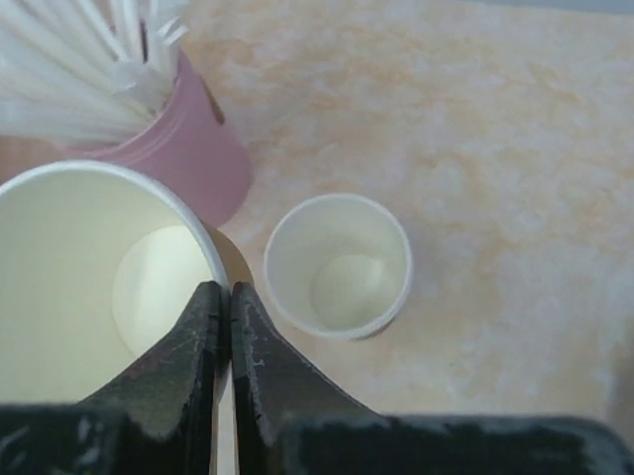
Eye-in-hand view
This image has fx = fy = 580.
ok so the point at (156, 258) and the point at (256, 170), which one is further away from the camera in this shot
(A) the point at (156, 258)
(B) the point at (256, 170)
B
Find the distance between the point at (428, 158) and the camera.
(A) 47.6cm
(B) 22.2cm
A
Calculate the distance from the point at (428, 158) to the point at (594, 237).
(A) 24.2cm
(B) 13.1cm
B
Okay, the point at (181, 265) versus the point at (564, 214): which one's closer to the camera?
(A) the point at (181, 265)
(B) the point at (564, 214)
A
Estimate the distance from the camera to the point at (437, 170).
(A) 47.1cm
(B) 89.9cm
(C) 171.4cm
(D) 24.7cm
A
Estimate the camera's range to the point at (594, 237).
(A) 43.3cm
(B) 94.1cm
A
